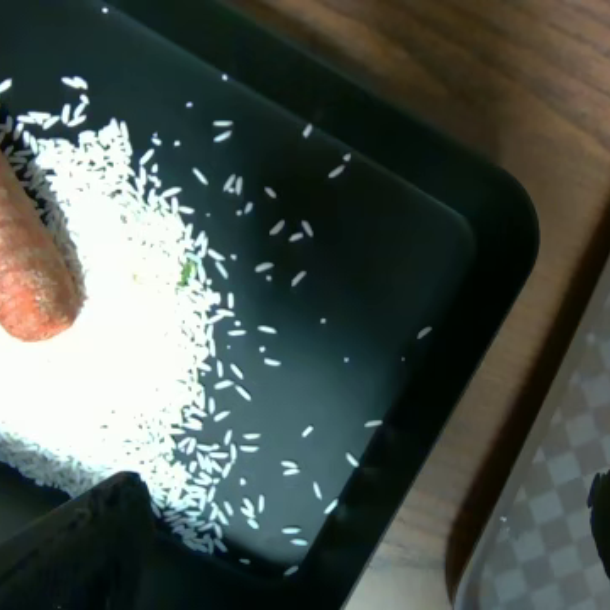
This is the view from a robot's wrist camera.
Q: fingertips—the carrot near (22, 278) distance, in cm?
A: About 14.4 cm
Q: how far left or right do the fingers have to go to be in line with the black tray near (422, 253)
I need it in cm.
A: Right: 2.2 cm
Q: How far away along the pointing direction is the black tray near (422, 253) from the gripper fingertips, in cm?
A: About 13.5 cm
